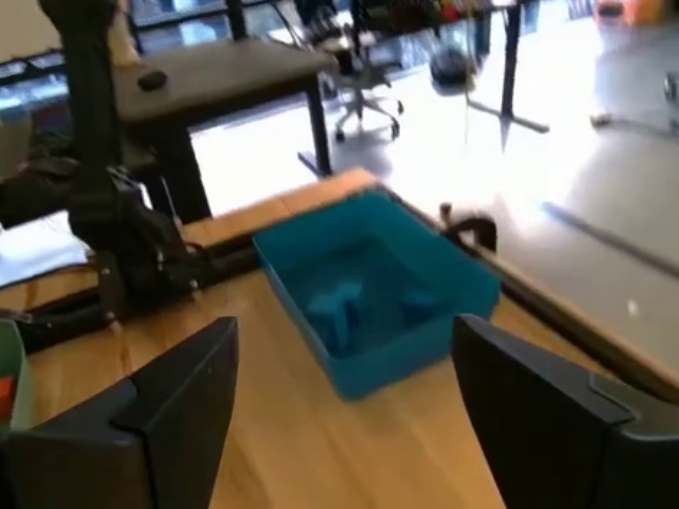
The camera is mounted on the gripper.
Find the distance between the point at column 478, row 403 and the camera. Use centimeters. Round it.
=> 9
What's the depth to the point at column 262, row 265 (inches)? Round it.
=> 24
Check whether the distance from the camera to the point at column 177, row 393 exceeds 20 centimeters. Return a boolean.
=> False
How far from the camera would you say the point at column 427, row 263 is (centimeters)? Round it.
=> 57
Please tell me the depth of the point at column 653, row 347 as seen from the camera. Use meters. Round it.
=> 1.53
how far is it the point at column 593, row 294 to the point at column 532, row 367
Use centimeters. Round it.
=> 190
